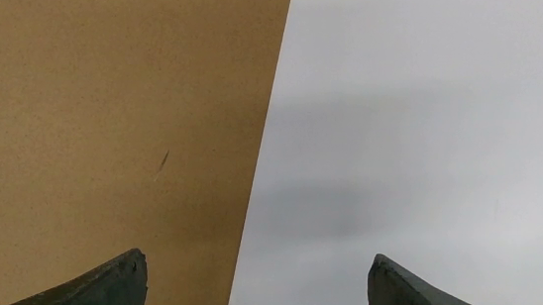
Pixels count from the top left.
Lateral offset direction of the white sheet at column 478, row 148 relative to the TCP: left or right?
Right
Tell me how much farther the gripper must advance to line up with the white sheet. (Unit: millimetres)
About 97 mm
